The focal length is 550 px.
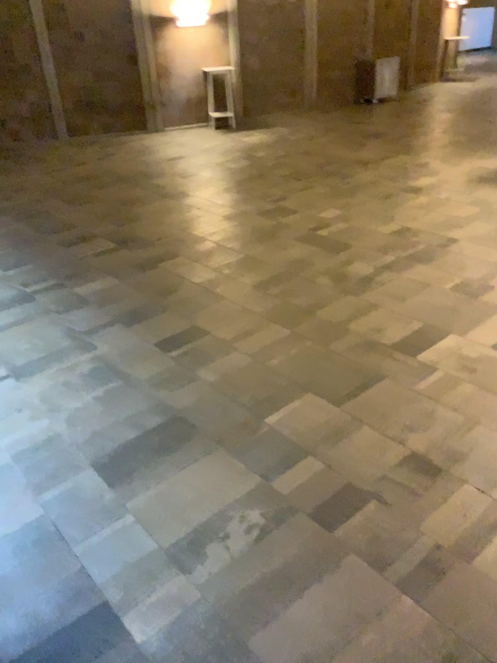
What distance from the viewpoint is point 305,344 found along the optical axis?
12.7 ft

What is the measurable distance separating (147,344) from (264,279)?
4.42 feet

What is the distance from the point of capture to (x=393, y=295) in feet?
14.6

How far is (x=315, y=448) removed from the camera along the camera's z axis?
2945mm

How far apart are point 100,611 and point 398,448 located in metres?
1.64

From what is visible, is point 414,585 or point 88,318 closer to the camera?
point 414,585

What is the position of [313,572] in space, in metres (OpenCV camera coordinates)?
(0.27, 1.03, 2.28)

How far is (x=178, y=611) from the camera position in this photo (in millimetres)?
2160

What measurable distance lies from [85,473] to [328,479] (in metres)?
1.26

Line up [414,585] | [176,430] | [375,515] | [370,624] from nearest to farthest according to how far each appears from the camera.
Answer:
[370,624] → [414,585] → [375,515] → [176,430]

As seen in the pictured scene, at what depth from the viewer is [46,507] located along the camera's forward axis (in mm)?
2666

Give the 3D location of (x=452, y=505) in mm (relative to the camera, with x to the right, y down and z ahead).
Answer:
(956, 840, 2543)

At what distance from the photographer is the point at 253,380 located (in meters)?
3.53

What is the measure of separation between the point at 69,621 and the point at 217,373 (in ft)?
5.82

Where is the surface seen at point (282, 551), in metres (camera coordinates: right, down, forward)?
(0.15, 0.99, 2.38)

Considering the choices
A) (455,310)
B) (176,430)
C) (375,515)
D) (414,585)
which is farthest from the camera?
(455,310)

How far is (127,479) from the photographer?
2.81 meters

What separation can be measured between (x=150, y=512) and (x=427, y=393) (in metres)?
1.76

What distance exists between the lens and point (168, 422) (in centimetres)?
320

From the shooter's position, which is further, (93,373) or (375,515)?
(93,373)

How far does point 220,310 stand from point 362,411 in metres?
1.62

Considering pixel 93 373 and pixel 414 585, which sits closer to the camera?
pixel 414 585

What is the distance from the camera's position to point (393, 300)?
4.38 meters
